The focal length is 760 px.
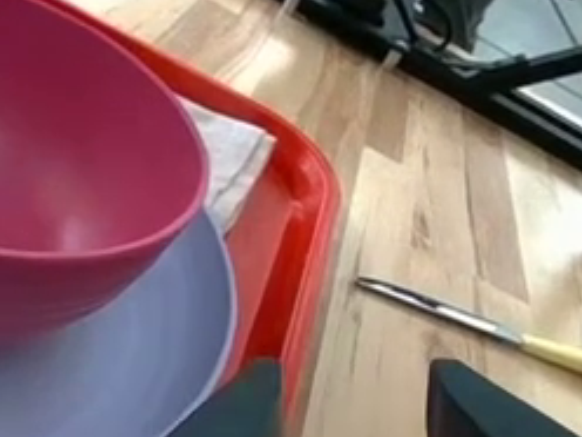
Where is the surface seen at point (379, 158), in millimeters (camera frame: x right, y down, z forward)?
(66, -44, 571)

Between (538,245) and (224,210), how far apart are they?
0.29m

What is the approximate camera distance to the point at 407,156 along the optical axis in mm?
599

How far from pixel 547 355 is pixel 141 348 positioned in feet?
0.87

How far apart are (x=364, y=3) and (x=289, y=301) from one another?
463mm

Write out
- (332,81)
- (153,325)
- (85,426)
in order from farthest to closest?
(332,81)
(153,325)
(85,426)

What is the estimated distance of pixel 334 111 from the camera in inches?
23.72

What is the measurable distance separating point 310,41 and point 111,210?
1.482 ft

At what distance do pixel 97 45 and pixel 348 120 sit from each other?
0.32m

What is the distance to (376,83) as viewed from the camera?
70.1cm

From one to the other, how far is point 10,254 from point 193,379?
100mm

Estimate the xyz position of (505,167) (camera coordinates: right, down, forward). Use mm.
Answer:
(193, -45, 685)

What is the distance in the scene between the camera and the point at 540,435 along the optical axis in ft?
0.26

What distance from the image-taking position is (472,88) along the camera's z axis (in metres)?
0.77

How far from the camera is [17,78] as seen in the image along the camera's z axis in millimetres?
304

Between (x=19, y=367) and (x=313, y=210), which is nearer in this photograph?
(x=19, y=367)

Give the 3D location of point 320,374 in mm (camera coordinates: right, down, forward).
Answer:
(14, 73, 349)

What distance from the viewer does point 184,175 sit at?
26.7 cm

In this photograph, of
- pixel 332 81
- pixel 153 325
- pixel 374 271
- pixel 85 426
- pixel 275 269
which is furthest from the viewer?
pixel 332 81

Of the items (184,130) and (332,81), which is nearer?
(184,130)

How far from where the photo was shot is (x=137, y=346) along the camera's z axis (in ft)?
0.96

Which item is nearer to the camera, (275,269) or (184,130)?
(184,130)

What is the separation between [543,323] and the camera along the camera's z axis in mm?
489
